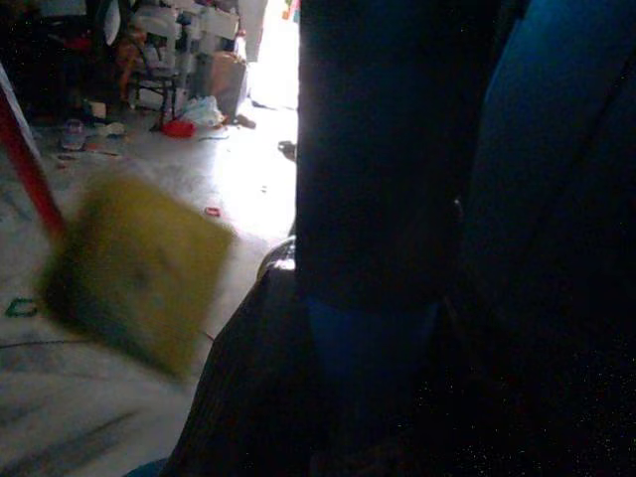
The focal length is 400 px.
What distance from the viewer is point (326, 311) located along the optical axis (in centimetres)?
6.1

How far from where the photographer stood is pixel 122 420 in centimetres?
93.2

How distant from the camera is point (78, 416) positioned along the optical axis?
913mm

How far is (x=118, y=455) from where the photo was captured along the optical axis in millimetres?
861

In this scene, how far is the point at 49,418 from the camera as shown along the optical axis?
2.935 ft
